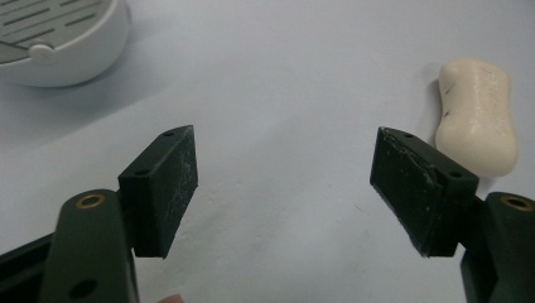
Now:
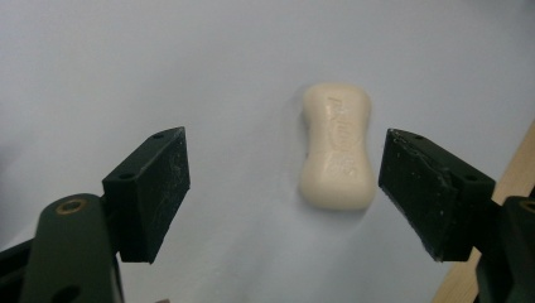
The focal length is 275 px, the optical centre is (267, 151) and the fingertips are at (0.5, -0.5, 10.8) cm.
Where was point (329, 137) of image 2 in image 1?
[480, 100]
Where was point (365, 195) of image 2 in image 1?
[514, 156]
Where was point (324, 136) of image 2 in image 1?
[475, 98]
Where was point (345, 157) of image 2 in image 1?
[496, 119]
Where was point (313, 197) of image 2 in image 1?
[460, 148]
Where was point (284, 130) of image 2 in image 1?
[414, 94]
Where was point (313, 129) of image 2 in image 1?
[458, 91]
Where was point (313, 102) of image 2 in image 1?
[462, 69]
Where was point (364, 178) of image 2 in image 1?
[513, 141]
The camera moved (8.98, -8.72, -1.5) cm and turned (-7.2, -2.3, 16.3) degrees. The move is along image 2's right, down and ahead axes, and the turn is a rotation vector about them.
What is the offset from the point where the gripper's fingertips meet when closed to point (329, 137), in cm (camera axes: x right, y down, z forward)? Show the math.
In image 1: (480, 100)
Lens distortion: small
Corrected for the turn = (480, 100) rotated by (7.2, 2.3, -16.3) degrees = (479, -4)
Parallax in x = 479 - 329 = 150 px
Pixels from centre = 479 - 267 = 212 px
Depth = (focal length * move right - pixels from centre * move ahead) / parallax = (275 * 8.98 - 212 * (-1.5)) / 150 = (2469.5 - (-318)) / 150 = 2787.5 / 150 = 18.6 cm
Right of the camera = (x - centre x) * depth / focal length = (329 - 267) * 18.6 / 275 = 4.2 cm
Down from the camera = (y - centre y) * depth / focal length = (137 - 151) * 18.6 / 275 = -0.9 cm
Offset = (right, down, depth) - fingertips = (4.2, -0.9, 18.6) - (0.5, -0.5, 10.8) = (3.7, -0.4, 7.8) cm
Between the fingers? no
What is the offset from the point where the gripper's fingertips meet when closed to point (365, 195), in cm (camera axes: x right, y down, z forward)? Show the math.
In image 1: (514, 156)
Lens distortion: small
Corrected for the turn = (514, 156) rotated by (7.2, 2.3, -16.3) degrees = (526, 46)
Parallax in x = 526 - 365 = 161 px
Pixels from centre = 526 - 267 = 259 px
Depth = (focal length * move right - pixels from centre * move ahead) / parallax = (275 * 8.98 - 259 * (-1.5)) / 161 = (2469.5 - (-388.5)) / 161 = 2858 / 161 = 17.8 cm
Right of the camera = (x - centre x) * depth / focal length = (365 - 267) * 17.8 / 275 = 6.3 cm
Down from the camera = (y - centre y) * depth / focal length = (195 - 151) * 17.8 / 275 = 2.8 cm
Offset = (right, down, depth) - fingertips = (6.3, 2.8, 17.8) - (0.5, -0.5, 10.8) = (5.8, 3.3, 7.0) cm
Between the fingers? no
